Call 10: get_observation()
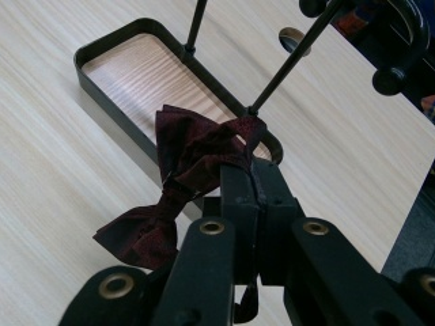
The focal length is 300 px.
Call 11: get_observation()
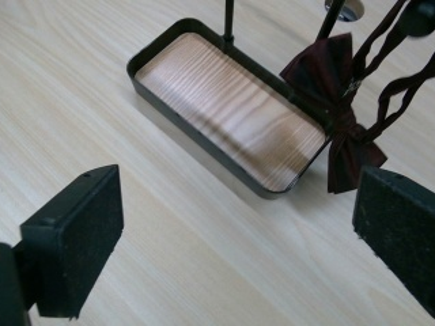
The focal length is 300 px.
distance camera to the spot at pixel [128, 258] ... 25.5cm
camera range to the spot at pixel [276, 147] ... 28.8cm
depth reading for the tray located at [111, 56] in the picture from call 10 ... 29.2cm
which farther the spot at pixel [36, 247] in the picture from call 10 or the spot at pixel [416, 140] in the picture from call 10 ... the spot at pixel [416, 140] in the picture from call 10
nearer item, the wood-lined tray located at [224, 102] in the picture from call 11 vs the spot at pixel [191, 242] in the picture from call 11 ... the spot at pixel [191, 242] in the picture from call 11
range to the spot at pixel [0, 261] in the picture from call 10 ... 21.5cm
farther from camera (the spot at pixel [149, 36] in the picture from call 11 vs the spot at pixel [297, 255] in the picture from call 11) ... the spot at pixel [149, 36] in the picture from call 11
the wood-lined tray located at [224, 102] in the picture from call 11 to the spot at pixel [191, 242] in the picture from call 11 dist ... 14.3cm
